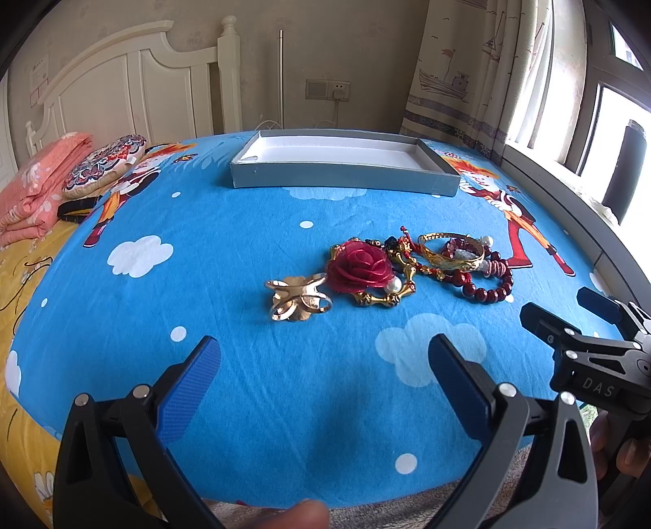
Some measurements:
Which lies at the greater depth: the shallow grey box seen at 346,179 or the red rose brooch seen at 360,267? It would be the shallow grey box.
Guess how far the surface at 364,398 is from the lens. Estimated at 5.0 in.
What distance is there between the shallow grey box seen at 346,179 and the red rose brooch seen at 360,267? I'd say 6.1 in.
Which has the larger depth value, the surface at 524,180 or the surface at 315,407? The surface at 524,180 sits farther back.
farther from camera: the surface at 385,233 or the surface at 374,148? The surface at 374,148 is farther.
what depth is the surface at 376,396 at Maybe 5.1 in.
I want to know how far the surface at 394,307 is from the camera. 6.7 in.
